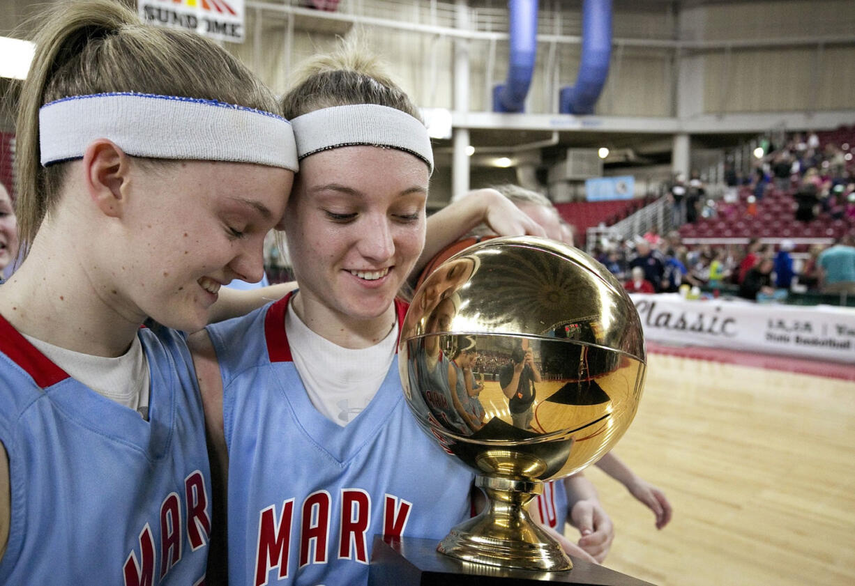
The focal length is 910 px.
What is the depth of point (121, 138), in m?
0.976
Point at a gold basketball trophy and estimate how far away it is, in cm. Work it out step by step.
Location: (521, 380)
Endpoints: (509, 564), (529, 237)
Size in pixels = √((529 − 509)² + (564 − 237)²) = 328 px
Real size ≈ 32.0 cm
Depth = focal length × real size / size in pixels = 910 × 32.0 / 328 = 88.8 cm
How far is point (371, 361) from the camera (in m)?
1.245
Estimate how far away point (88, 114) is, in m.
0.983
